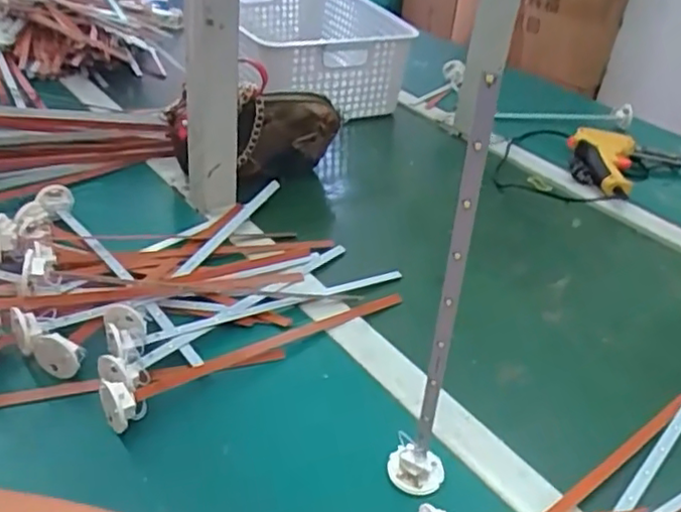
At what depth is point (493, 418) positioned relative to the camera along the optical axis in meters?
0.554

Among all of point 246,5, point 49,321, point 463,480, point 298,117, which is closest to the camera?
point 463,480

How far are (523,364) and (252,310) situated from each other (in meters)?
0.248

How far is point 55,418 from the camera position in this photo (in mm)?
492

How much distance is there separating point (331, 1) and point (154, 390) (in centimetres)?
85.4

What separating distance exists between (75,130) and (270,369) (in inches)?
15.47

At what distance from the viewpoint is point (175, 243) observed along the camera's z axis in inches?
25.37

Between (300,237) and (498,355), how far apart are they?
24.4 centimetres

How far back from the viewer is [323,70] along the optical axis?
912 millimetres

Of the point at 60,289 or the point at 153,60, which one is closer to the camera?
the point at 60,289

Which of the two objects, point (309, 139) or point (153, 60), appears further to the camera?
point (153, 60)

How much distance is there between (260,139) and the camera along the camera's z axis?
0.732 metres

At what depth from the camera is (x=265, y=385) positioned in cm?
52.8

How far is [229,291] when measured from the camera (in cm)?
59.9

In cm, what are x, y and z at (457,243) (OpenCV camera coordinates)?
(6.3, -0.7, 35.2)

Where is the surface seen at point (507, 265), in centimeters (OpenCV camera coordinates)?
(17.2, 1.0, 68.1)

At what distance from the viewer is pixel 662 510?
0.448 metres

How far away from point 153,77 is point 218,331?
61.4 cm

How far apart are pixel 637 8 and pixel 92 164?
164.2 centimetres

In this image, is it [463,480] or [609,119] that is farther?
[609,119]

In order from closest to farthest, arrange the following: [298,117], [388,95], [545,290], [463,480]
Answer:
[463,480] < [545,290] < [298,117] < [388,95]

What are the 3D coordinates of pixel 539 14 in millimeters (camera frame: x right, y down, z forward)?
(589, -714, 1954)

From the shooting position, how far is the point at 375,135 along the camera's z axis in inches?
39.79
